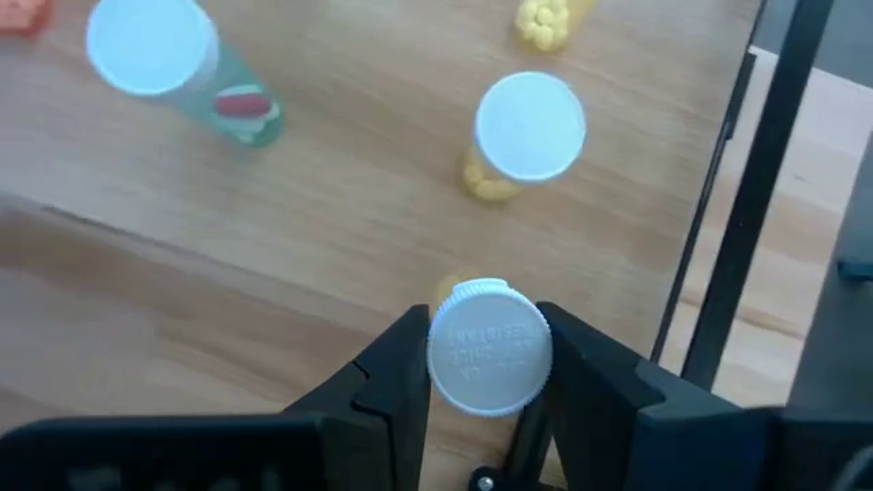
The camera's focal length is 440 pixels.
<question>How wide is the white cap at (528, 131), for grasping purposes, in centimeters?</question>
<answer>roughly 2.6 centimeters</answer>
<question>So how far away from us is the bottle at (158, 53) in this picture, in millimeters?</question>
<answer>roughly 100 millimeters</answer>
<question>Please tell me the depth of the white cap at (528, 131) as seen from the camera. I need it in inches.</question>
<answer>roughly 4.1 inches</answer>
